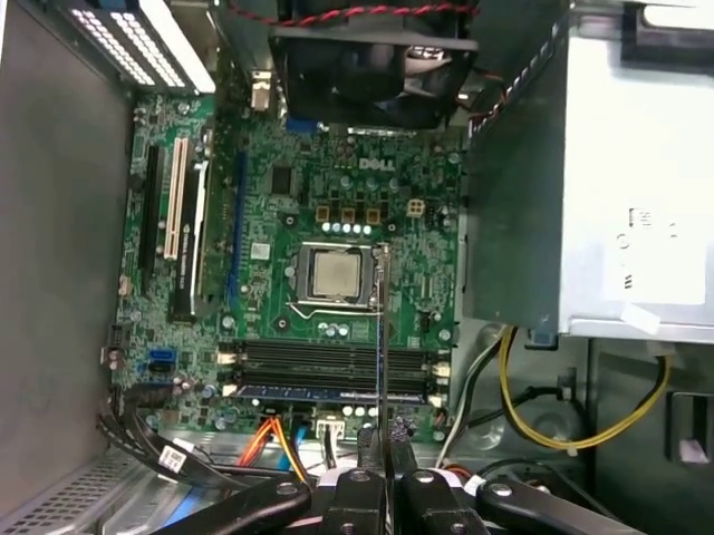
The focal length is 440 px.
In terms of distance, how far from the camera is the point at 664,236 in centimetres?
18.7

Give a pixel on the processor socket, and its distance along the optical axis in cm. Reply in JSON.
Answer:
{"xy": [335, 272], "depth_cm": 31.9}

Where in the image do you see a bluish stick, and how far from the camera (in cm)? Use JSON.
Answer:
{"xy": [328, 390], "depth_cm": 31.1}

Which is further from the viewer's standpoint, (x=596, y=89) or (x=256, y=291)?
(x=256, y=291)

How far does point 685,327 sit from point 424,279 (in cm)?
16.8

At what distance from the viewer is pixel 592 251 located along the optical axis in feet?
0.612

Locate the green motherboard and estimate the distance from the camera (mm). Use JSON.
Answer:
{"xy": [431, 279], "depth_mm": 327}

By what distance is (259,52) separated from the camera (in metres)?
0.269

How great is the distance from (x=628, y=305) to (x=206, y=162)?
229 millimetres

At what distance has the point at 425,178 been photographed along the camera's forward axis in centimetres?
33.1

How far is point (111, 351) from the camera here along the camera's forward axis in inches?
11.99

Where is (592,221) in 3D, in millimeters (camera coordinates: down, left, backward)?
(-22, -101, -187)

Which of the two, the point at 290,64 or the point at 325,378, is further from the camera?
the point at 325,378

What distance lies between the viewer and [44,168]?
0.236 meters

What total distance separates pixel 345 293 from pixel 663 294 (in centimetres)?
19.1

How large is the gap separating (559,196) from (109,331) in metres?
0.293

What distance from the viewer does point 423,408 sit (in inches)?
12.64

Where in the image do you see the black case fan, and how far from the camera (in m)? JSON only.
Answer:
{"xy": [374, 66], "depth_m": 0.216}

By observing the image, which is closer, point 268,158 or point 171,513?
point 171,513

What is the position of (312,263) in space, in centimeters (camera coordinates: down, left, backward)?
(-0.7, 3.1, -31.9)

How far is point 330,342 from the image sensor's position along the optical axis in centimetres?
32.1
